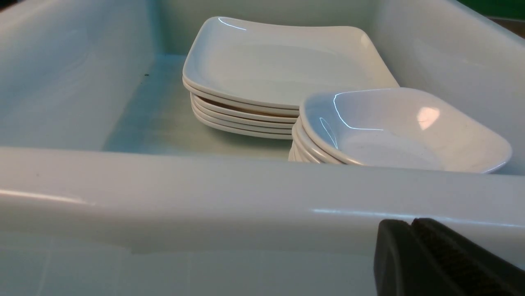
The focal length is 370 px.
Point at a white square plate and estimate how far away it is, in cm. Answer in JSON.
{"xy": [257, 64], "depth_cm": 45.8}
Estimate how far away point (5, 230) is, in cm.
12.5
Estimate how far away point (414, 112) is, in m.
0.29
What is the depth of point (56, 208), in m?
0.12
